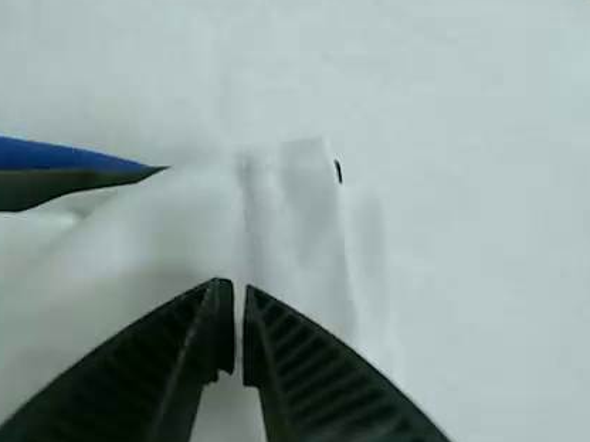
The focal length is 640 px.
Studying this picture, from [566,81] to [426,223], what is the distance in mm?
114

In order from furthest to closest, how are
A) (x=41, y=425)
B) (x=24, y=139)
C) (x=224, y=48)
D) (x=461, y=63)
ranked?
(x=461, y=63), (x=224, y=48), (x=24, y=139), (x=41, y=425)

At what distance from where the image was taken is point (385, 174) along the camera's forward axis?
0.807 ft

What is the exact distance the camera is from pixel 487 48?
0.945 feet

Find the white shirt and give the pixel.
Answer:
[14, 281]

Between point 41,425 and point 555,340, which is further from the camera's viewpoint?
point 555,340

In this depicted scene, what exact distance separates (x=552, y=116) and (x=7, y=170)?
229mm

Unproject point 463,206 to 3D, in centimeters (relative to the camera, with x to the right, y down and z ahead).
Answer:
(6.6, -0.6, 25.5)

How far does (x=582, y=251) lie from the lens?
0.272m

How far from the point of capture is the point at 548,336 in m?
0.251

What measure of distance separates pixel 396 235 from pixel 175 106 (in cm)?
9.3

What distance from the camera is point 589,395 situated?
9.85 inches

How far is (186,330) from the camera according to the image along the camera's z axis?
0.117m

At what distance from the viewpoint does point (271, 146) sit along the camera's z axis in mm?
230

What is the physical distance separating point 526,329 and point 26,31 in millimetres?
209

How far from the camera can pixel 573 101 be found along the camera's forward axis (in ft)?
0.981

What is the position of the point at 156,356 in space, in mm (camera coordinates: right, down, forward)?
(-24, 23, 109)
